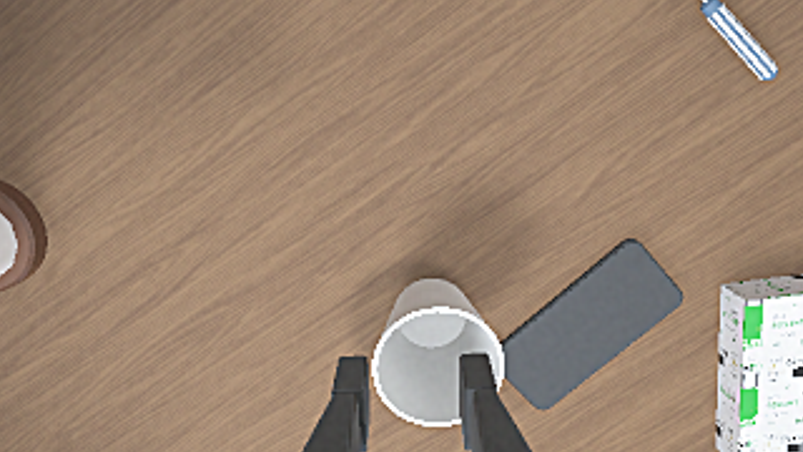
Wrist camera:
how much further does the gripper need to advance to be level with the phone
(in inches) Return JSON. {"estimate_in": 12.6}
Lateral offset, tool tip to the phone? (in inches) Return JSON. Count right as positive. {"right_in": 5.8}
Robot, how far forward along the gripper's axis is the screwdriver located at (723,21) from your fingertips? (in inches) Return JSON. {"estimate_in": 12.9}
